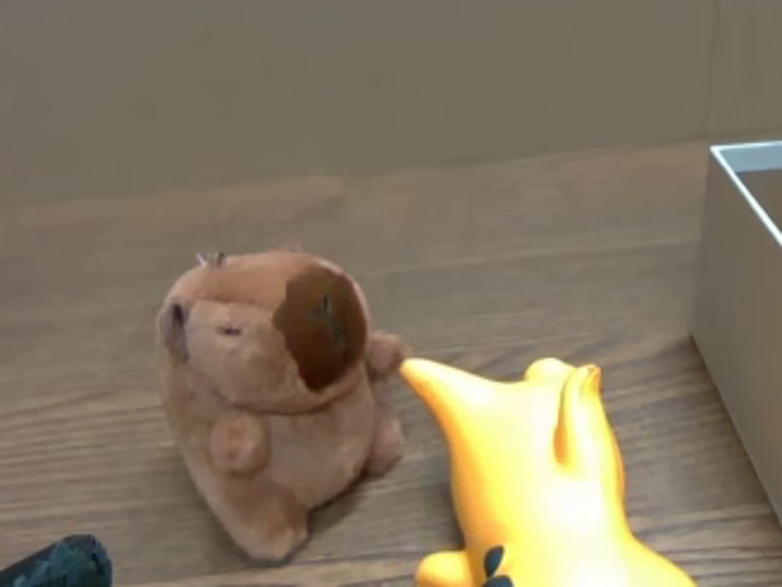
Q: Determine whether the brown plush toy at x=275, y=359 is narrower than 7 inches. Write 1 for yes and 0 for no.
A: 1
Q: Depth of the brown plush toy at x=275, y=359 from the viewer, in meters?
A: About 0.257 meters.
